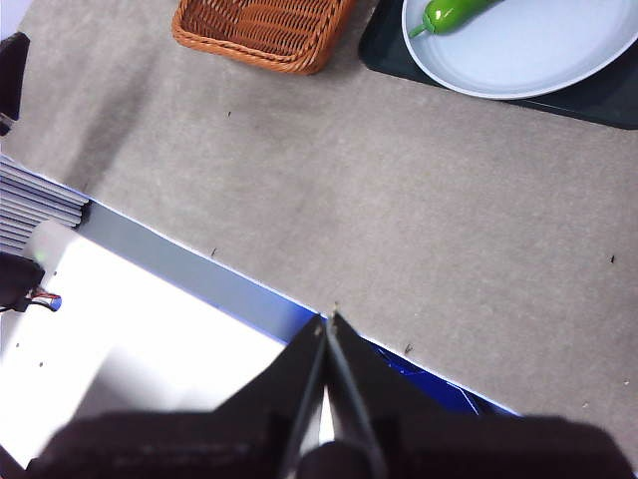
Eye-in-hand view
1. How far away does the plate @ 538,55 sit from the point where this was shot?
about 374 millimeters
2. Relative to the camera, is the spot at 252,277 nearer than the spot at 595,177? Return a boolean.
false
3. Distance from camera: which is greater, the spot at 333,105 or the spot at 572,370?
the spot at 333,105
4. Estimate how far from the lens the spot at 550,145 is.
about 361 millimeters
